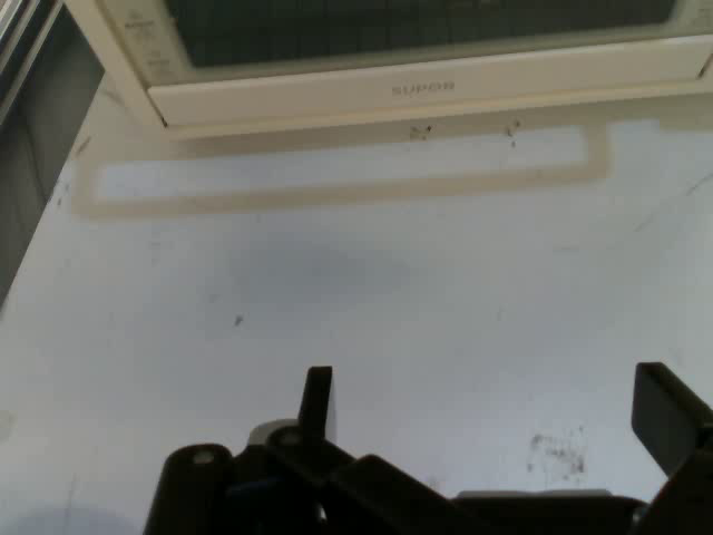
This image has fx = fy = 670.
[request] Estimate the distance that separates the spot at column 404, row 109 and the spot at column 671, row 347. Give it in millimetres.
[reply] approx. 245 millimetres
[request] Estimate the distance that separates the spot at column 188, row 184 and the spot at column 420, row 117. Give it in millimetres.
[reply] approx. 191 millimetres
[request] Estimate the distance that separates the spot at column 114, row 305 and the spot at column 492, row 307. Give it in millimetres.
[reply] approx. 274 millimetres
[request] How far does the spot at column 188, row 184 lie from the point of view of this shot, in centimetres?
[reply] approx. 53.9 centimetres
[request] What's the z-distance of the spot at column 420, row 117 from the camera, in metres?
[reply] approx. 0.503 metres
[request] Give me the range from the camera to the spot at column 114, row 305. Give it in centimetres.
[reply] approx. 49.7 centimetres
